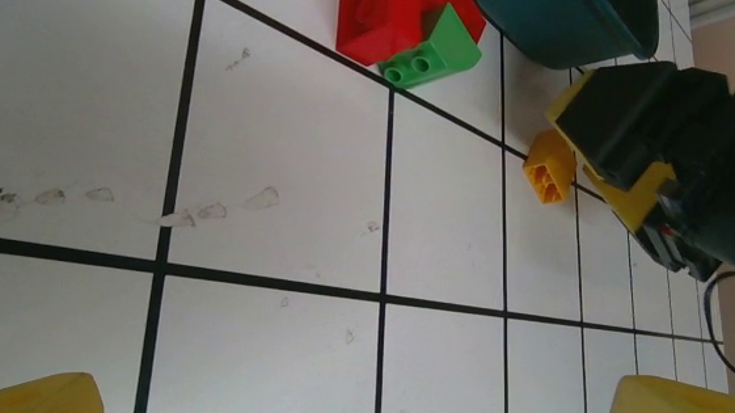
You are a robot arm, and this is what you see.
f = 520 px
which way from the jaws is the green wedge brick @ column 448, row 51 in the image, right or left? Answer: right
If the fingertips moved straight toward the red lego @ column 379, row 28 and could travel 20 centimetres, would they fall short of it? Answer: no
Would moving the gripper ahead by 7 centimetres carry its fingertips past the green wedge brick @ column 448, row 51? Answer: no
